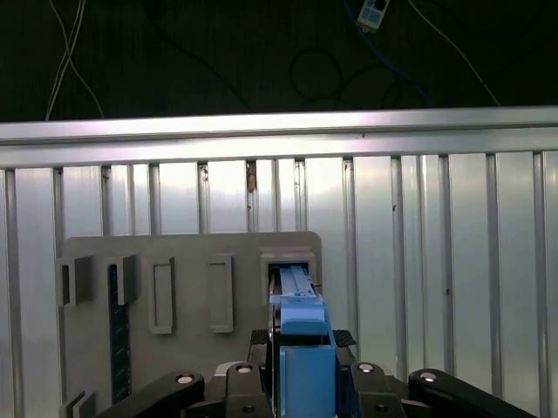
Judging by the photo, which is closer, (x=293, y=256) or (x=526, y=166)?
(x=293, y=256)

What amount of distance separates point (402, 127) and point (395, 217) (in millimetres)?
73

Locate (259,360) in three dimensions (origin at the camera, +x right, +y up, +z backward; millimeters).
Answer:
(-6, -53, -124)

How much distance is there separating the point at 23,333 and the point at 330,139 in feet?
0.973

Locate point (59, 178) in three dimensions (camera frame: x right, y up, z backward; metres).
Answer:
(-0.179, 0.028, -0.283)

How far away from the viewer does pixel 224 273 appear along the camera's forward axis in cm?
26.4

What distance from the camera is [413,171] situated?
28.2cm

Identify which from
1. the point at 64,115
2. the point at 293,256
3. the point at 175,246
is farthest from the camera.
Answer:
the point at 64,115

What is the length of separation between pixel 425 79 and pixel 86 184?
43.68 inches

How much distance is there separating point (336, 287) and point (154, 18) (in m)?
1.145

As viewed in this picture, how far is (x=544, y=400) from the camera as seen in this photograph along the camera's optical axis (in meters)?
0.281

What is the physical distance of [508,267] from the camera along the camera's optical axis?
282 millimetres

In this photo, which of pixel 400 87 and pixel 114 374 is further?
pixel 400 87

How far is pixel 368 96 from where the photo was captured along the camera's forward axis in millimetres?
1100

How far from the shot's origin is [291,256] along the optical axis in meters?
0.240

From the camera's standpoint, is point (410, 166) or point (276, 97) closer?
point (410, 166)

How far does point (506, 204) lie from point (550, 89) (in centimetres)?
115.2

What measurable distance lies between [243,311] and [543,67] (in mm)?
1338

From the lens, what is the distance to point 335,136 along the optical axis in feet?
0.924

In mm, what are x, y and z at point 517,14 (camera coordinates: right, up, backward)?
(773, 639, -1101)

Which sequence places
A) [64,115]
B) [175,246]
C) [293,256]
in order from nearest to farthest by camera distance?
[293,256]
[175,246]
[64,115]

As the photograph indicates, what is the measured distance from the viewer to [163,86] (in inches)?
43.10

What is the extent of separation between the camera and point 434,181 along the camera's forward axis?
0.283 metres
